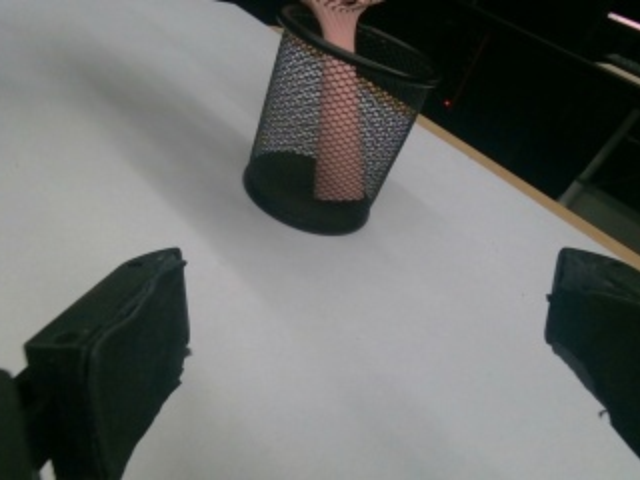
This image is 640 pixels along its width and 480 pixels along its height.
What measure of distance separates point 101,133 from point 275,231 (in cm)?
12.1

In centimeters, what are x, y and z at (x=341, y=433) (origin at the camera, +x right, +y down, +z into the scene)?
(0.8, 7.1, 15.9)

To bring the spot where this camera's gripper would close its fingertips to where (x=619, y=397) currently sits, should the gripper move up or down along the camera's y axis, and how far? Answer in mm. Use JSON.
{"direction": "down", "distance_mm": 20}

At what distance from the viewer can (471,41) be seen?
171.3 centimetres

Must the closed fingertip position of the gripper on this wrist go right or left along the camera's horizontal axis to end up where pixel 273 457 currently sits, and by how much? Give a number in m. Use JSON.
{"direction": "left", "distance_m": 0.027}

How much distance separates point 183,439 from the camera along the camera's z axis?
0.140 meters

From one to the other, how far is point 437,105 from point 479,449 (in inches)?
74.71

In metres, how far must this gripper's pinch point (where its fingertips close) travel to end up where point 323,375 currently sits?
0.082

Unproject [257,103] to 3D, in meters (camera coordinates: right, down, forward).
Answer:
(-0.053, -0.116, 0.368)

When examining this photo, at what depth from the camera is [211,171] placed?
0.266 m

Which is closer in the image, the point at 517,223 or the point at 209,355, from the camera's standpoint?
the point at 209,355

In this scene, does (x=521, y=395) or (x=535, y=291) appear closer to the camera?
(x=521, y=395)

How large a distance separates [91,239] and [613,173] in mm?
1702

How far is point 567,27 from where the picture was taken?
129.8 cm

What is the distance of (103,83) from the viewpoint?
0.305 meters

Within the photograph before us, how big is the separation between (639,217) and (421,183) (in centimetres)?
145.1

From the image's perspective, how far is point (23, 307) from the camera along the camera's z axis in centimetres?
15.8

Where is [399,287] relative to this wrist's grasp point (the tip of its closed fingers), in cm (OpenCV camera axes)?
(3.2, 1.9, 12.5)

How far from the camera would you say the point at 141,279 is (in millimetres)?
76

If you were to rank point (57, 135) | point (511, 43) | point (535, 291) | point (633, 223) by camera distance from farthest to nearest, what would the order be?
point (633, 223)
point (511, 43)
point (535, 291)
point (57, 135)

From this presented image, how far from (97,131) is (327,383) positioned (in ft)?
0.652

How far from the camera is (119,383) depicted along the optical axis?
6.3 centimetres

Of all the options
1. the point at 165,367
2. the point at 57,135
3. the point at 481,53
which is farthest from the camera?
the point at 481,53

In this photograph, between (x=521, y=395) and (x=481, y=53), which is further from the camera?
(x=481, y=53)

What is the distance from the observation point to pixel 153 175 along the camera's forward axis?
0.243 metres

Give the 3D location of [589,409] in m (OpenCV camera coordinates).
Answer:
(0.133, 0.084, 0.210)

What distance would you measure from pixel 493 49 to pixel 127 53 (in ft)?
5.466
